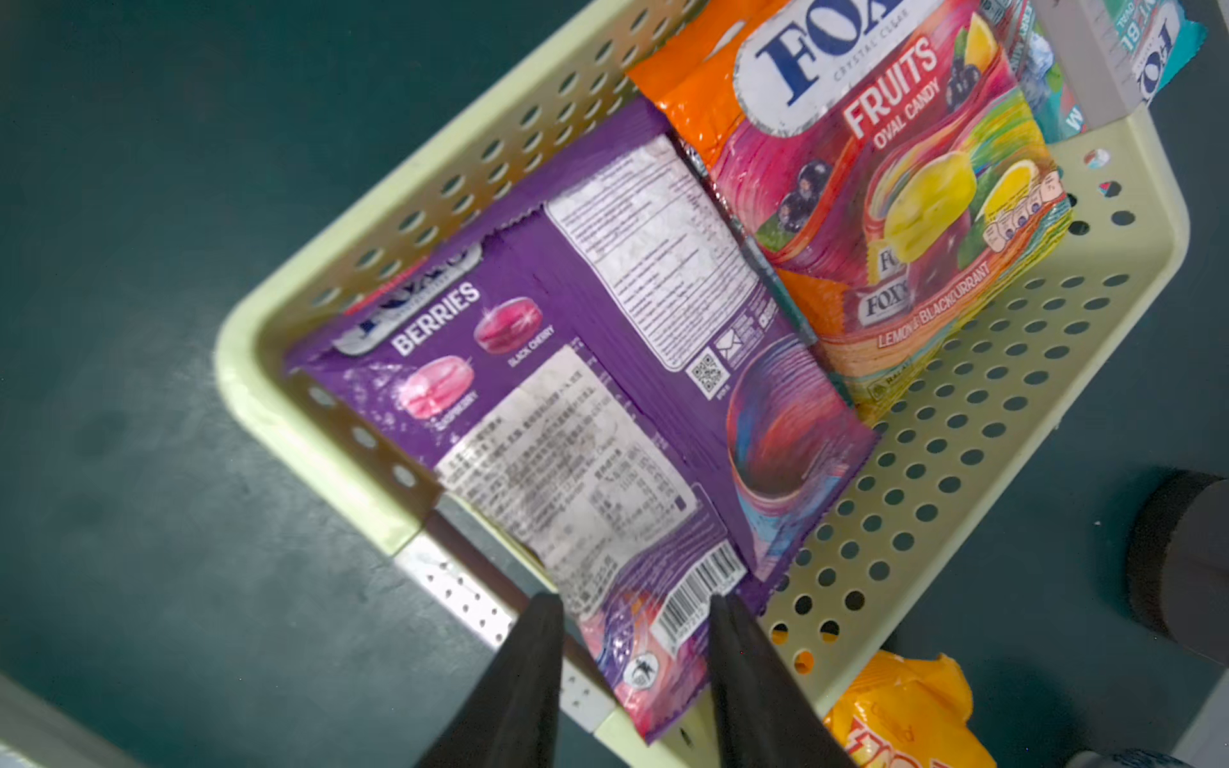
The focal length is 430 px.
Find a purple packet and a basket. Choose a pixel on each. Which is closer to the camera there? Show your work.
Purple packet: at (599, 372), depth ≈ 13.8 cm
Basket: at (239, 372), depth ≈ 10.3 cm
Compare the depths: 10.3 < 13.8
Closer: basket
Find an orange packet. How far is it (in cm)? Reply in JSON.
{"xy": [864, 165], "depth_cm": 16.0}
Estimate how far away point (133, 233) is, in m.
0.16
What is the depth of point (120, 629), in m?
0.17
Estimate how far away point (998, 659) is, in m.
0.30
